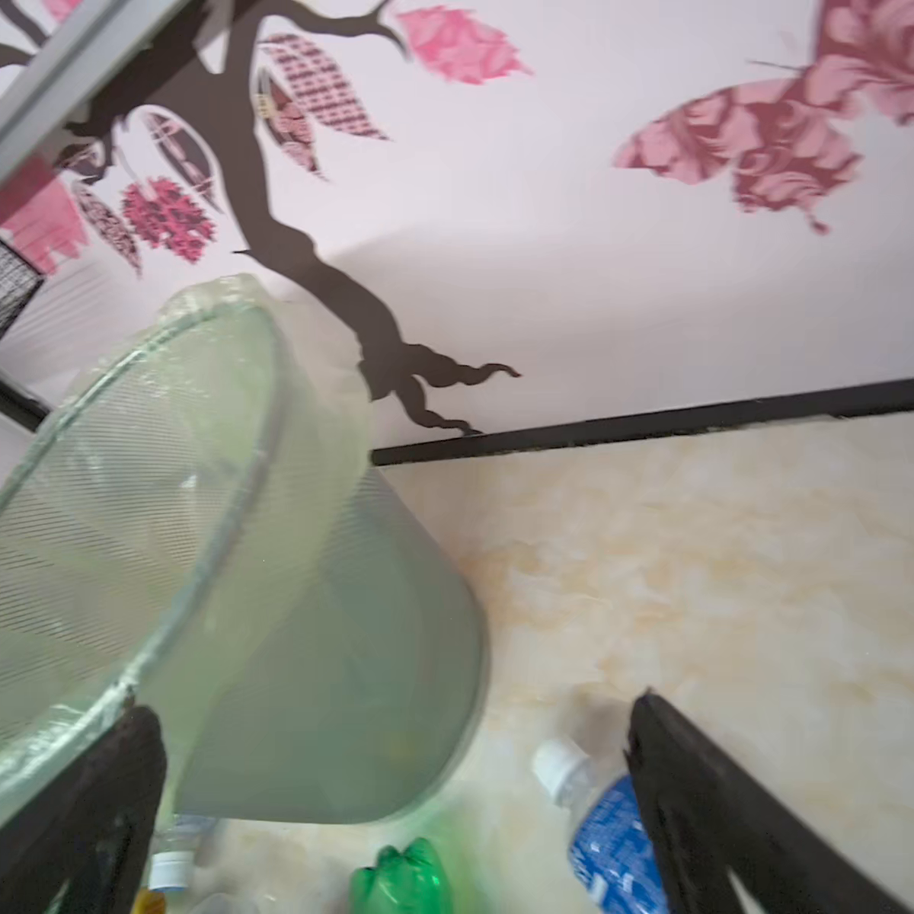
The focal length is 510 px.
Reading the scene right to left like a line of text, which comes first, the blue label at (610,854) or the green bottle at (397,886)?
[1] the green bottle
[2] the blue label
2
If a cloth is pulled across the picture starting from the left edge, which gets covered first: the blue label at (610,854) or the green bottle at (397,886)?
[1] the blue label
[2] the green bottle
2
